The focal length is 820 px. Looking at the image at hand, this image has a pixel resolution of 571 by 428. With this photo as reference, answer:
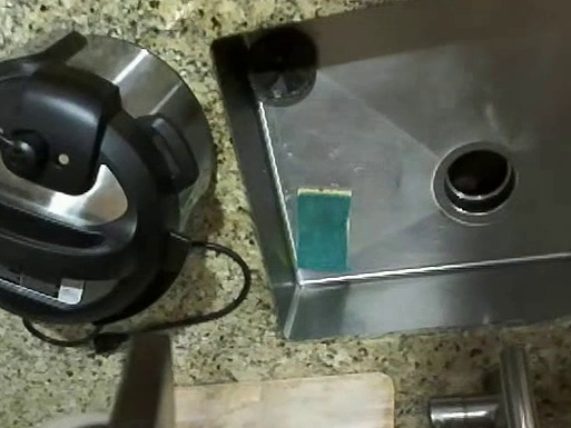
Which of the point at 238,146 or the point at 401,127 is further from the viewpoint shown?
the point at 401,127

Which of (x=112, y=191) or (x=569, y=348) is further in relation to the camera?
(x=569, y=348)

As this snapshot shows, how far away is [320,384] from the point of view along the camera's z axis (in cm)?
101.7

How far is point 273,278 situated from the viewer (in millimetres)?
1016

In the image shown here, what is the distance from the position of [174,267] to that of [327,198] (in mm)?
384

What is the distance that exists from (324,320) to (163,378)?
3.062 feet

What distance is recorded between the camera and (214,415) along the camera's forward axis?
100.6 centimetres

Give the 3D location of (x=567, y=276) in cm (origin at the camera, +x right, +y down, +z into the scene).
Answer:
(35.3, 8.0, 104.2)

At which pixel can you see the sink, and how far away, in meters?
(553, 52), 0.978 meters

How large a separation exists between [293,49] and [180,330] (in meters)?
0.375

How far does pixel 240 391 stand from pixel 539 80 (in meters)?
0.526

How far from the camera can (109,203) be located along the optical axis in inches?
26.87

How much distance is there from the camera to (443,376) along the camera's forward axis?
1.010m

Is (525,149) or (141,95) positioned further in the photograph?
(525,149)

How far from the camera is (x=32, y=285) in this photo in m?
0.715

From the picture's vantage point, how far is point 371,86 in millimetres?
1020

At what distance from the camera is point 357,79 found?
101.9 cm

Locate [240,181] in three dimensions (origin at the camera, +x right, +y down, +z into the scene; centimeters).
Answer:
(-5.1, -3.6, 93.0)
